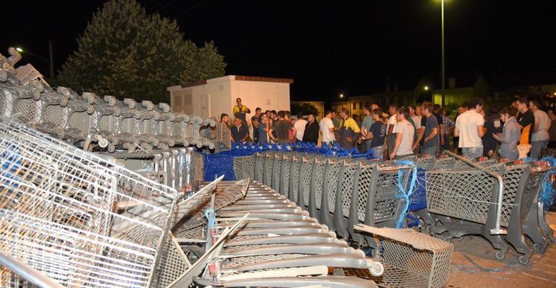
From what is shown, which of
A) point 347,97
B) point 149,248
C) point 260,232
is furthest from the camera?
point 347,97

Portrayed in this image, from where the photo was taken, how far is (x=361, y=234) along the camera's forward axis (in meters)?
5.18

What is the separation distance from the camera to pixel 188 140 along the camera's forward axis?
5.83m

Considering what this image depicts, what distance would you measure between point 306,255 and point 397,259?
6.37 ft

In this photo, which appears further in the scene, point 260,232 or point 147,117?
point 147,117

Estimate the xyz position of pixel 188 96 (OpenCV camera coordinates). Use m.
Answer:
(-3.83, -2.04, 18.48)

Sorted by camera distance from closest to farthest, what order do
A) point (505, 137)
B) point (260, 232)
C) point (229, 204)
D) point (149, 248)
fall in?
1. point (149, 248)
2. point (260, 232)
3. point (229, 204)
4. point (505, 137)

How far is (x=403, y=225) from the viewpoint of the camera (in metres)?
5.28

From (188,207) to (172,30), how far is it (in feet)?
81.6

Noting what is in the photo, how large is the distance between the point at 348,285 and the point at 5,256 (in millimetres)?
1738

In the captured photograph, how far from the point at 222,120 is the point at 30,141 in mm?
8888

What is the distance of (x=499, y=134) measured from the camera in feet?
30.9

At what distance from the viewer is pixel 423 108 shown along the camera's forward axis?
998cm

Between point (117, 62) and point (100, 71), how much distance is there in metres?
1.17

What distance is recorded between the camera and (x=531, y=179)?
4.91 meters

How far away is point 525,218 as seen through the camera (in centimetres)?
513

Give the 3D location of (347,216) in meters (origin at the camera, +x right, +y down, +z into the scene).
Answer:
(0.87, 0.92, 5.44)

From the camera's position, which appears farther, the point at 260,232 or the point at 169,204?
the point at 260,232

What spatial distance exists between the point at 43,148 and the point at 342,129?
8817 mm

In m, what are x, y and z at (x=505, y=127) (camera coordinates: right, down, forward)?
(4.34, -0.31, 8.25)

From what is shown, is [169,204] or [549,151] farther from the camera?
[549,151]

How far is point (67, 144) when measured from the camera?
2889 millimetres

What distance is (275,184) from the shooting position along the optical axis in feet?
22.1
